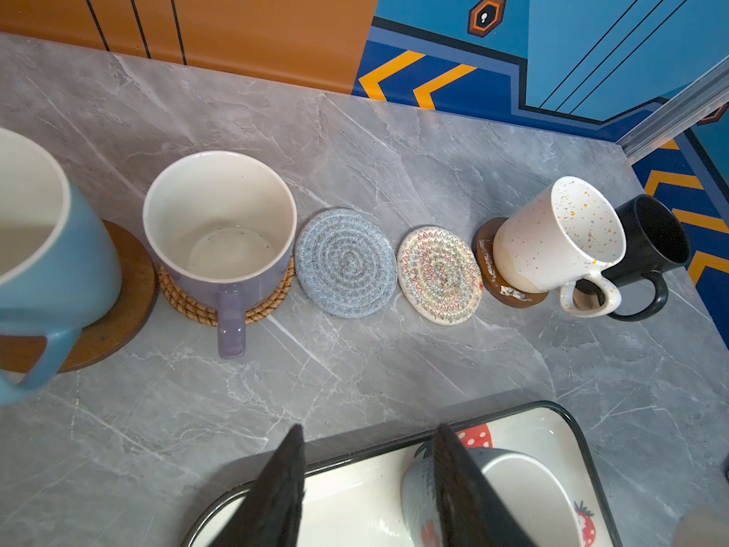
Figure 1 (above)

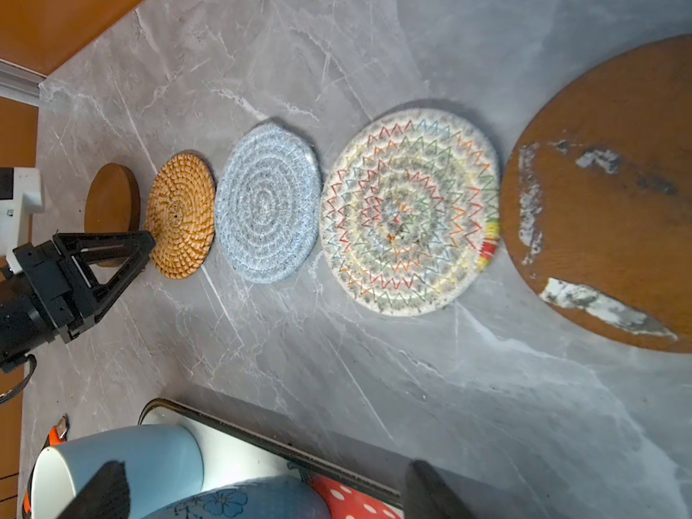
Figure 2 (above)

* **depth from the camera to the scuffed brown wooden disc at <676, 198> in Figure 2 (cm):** 17.0
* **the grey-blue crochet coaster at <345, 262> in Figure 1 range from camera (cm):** 30.2
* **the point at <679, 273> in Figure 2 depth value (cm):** 16.9
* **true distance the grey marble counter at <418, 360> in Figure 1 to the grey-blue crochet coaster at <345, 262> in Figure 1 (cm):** 11.4
